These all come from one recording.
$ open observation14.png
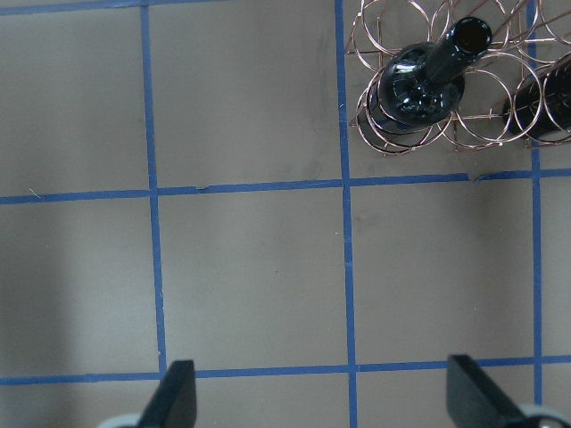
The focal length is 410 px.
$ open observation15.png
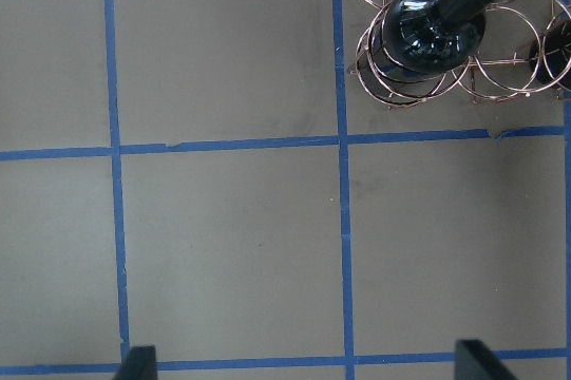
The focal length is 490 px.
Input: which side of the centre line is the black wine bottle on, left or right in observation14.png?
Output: Right.
